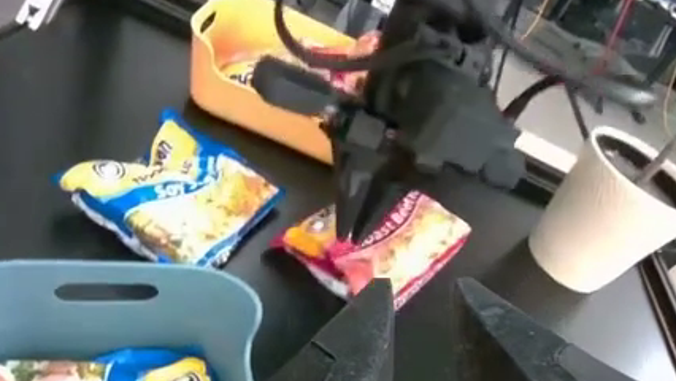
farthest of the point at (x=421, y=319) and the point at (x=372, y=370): point at (x=421, y=319)
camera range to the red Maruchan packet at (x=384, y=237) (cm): 36.6
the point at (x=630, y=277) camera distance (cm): 59.5
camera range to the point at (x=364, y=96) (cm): 32.0
